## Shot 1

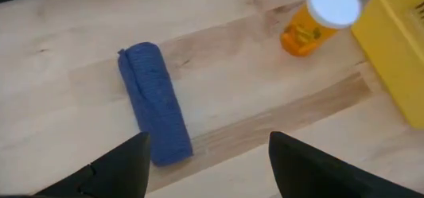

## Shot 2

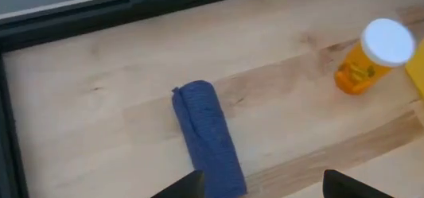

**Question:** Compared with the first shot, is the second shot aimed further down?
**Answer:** no

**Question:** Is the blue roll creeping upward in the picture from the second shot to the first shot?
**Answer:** yes

